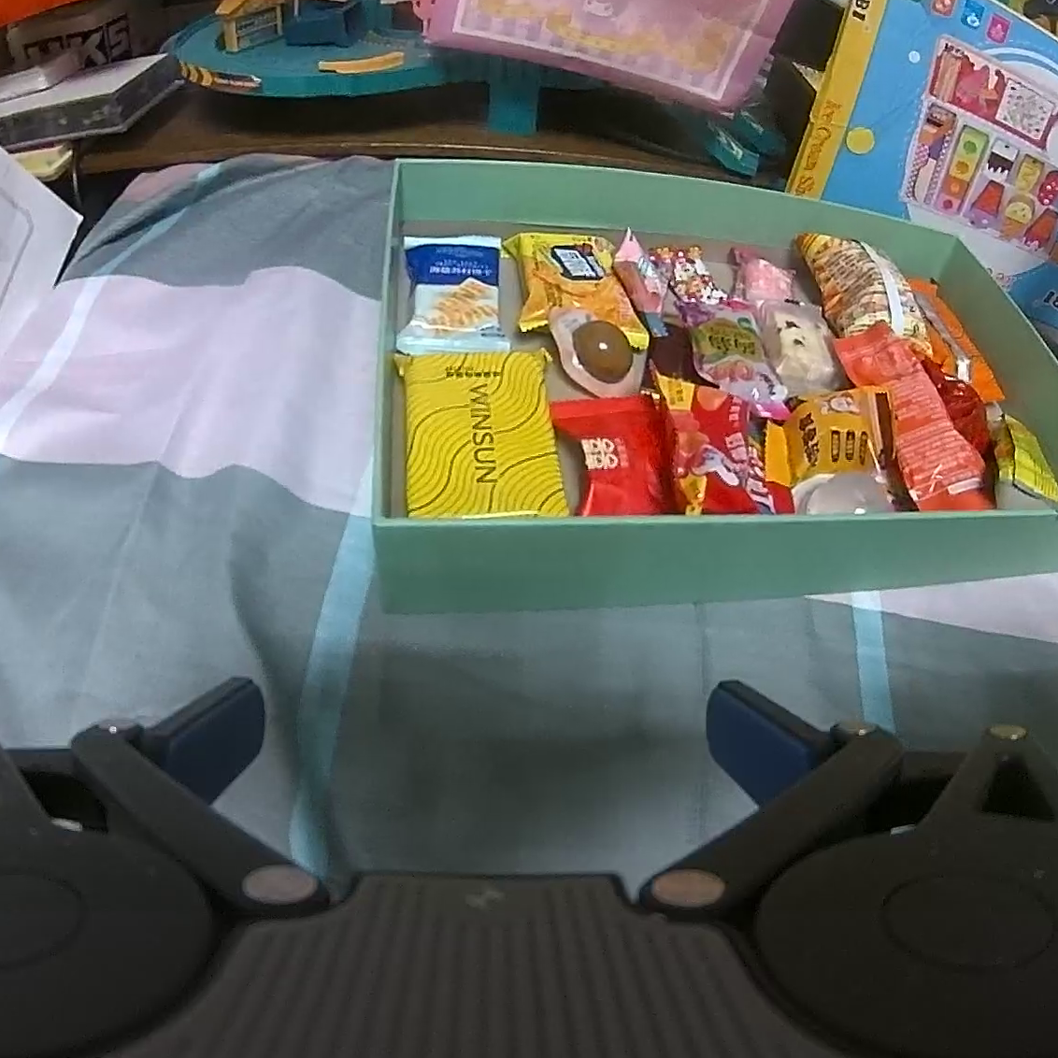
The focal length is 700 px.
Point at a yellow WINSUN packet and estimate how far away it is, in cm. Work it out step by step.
Position in the image: (482, 450)
Endpoints: (406, 441), (552, 430)
Apparent span = sqrt((552 - 406)^2 + (441 - 430)^2) = 146 px
Actual span ≈ 5.8 cm
Depth = focal length * actual span / apparent span = 700 * 5.8 / 146 = 27.8 cm
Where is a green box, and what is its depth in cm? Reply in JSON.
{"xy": [622, 560], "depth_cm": 22.6}
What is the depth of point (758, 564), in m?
0.235
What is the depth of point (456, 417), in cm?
27.5
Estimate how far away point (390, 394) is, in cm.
26.1
